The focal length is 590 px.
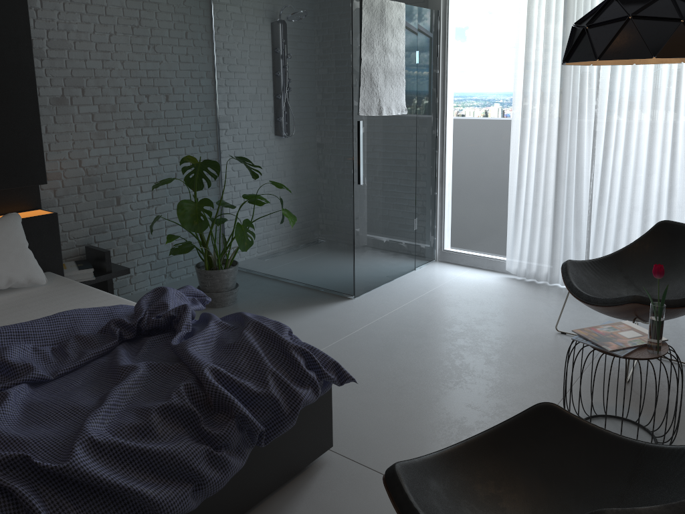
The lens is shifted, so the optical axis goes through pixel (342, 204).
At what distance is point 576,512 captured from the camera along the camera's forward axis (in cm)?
166

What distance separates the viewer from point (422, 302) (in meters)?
4.17

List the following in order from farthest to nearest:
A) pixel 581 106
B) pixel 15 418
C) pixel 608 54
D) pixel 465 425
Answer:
pixel 581 106 > pixel 465 425 > pixel 608 54 > pixel 15 418

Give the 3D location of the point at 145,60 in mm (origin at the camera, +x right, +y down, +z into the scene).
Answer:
(-1434, -1045, 4300)

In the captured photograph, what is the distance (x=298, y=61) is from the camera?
4.24m

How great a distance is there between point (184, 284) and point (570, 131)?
3.11m

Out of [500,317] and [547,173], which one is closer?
[500,317]

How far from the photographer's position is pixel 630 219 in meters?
4.08

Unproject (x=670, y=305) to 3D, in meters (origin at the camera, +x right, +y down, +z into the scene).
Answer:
(1.61, 0.50, 2.89)

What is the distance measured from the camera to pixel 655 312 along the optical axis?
231 cm

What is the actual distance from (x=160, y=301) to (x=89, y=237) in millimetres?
1983

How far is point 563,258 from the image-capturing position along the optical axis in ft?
14.4

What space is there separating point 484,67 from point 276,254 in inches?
87.5

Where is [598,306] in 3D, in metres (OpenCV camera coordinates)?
(1.34, 0.53, 3.08)

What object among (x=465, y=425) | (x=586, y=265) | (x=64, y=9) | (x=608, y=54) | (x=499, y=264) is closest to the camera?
(x=608, y=54)

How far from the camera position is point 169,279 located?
4.67 metres

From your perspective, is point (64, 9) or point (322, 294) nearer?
point (64, 9)

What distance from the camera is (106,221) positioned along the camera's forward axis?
4187 mm

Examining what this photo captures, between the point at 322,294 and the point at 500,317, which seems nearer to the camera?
the point at 500,317

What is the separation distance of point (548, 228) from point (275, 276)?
2.15m

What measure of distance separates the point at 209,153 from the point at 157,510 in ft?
11.7

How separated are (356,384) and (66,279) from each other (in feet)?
5.77

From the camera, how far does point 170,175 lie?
15.0 feet
